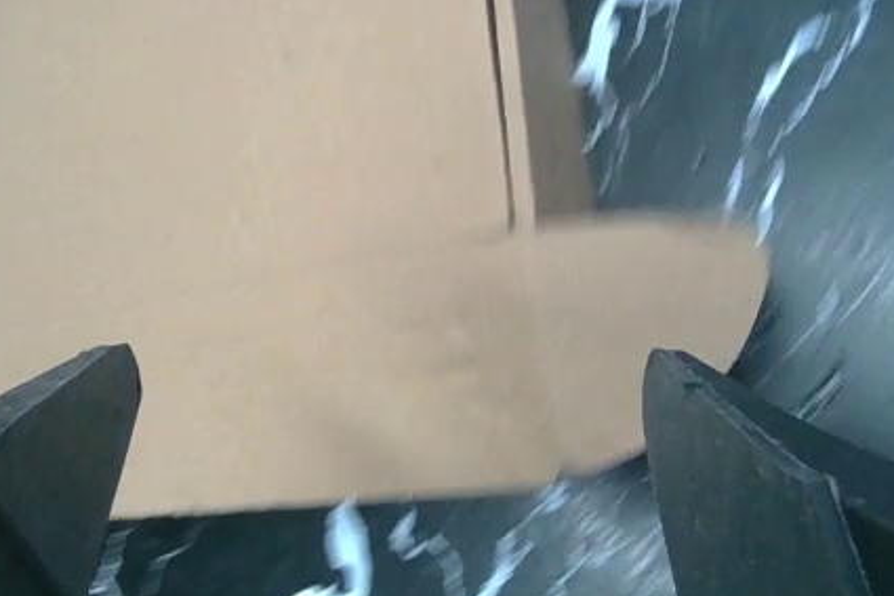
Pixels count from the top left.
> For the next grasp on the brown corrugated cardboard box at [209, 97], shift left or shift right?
left
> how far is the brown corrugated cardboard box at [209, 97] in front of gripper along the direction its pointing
11.8 centimeters
